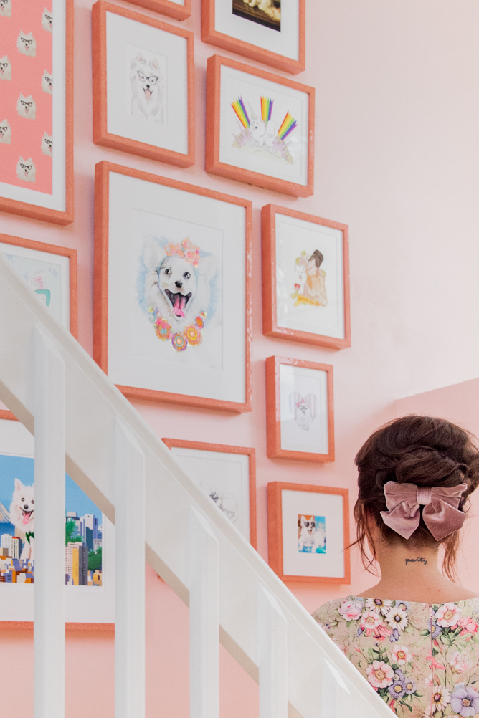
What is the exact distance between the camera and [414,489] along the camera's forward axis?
190cm

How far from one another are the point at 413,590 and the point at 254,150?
112cm

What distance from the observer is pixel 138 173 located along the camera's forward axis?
2.44 metres

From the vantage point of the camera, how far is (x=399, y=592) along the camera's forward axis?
191 cm

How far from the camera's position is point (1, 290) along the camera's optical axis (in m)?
1.29

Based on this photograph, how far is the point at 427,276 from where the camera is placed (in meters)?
3.03

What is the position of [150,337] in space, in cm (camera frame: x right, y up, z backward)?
(-17, 4, -242)

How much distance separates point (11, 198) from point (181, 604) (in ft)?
2.65

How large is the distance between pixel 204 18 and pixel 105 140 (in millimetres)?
414

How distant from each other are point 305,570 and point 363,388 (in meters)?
0.45

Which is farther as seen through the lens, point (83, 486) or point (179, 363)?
point (179, 363)

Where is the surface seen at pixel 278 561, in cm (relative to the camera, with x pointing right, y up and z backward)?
(8, -41, -257)

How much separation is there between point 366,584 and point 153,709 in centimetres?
66

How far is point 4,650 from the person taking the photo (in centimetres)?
211

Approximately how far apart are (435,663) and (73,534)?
715mm

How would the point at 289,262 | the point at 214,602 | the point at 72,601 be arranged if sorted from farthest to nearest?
the point at 289,262 > the point at 72,601 > the point at 214,602

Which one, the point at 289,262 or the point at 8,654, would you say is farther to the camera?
the point at 289,262

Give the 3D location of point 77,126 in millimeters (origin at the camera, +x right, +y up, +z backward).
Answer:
(-304, 436, -2404)

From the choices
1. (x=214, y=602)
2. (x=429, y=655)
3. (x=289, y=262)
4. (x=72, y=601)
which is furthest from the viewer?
(x=289, y=262)

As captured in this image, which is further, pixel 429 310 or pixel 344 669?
pixel 429 310

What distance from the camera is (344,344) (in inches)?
110

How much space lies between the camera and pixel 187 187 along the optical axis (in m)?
2.54

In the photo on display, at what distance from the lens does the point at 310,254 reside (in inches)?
108
